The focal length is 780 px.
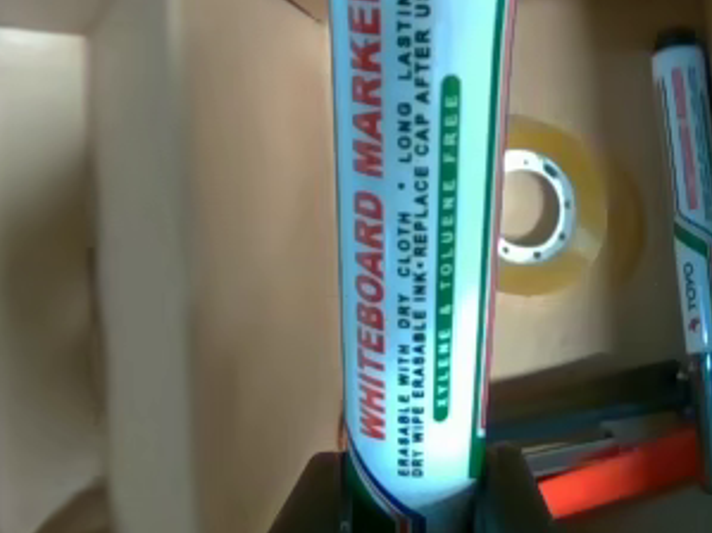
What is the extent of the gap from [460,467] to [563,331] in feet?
0.616

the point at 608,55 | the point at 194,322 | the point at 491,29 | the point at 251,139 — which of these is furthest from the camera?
the point at 608,55

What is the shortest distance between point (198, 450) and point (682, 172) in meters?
0.163

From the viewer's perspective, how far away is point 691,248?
0.753 ft

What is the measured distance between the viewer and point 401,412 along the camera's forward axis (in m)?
0.074

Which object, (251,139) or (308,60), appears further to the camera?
(308,60)

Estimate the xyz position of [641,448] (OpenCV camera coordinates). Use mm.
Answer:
(88, 56, 236)

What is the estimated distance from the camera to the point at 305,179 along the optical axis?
0.825ft

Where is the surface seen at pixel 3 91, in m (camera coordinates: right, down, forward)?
(-0.133, -0.067, 0.296)

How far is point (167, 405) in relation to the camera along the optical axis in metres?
0.211

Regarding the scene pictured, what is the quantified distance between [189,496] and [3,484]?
0.168m

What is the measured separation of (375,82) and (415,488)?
0.040 m

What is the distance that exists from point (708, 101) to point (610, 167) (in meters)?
0.036

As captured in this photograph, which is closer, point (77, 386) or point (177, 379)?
point (177, 379)

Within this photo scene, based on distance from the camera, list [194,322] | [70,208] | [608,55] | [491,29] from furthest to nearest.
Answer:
[70,208], [608,55], [194,322], [491,29]

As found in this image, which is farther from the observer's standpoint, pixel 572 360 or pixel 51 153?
pixel 51 153

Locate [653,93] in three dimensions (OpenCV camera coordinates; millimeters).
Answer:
(97, -56, 244)

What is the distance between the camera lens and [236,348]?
0.214 m

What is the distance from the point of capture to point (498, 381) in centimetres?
26.3

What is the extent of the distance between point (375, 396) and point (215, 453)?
0.452 feet

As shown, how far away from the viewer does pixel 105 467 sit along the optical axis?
31.2cm

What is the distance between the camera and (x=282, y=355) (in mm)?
237

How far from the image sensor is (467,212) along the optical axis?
6.6 centimetres
